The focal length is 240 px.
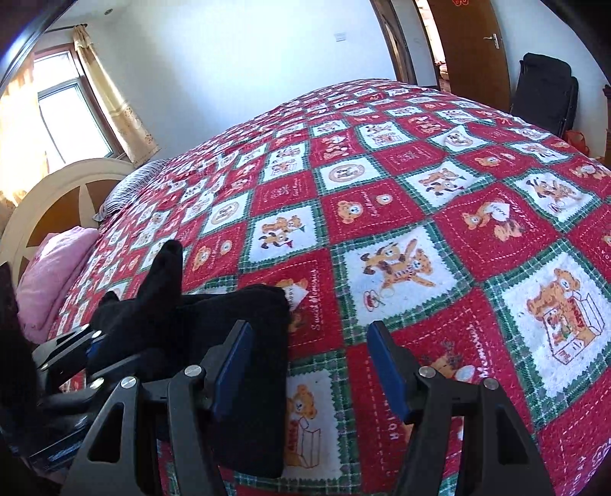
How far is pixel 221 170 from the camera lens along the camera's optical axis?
548 millimetres

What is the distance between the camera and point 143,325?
0.418 ft

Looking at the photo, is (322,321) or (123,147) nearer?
(322,321)

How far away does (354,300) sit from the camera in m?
0.17

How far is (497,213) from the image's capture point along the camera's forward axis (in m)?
0.14

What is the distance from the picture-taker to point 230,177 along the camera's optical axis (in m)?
0.47

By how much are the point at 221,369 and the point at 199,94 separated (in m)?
2.56

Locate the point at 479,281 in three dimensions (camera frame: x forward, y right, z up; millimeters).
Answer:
(121, 110, -12)

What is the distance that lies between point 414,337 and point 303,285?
10.1cm

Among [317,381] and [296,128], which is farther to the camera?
[296,128]

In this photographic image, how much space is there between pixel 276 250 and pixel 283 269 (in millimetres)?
31

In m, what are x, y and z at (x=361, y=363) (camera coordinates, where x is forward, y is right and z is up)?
(0.133, 0.033, -0.063)

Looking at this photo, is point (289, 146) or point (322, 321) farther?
point (289, 146)

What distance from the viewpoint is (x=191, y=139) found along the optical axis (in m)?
2.01

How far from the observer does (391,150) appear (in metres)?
0.32

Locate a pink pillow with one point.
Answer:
(54, 275)

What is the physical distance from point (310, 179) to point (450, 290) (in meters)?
0.25

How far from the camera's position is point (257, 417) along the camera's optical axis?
123 mm

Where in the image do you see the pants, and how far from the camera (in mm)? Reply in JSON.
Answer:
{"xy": [267, 356], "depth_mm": 152}
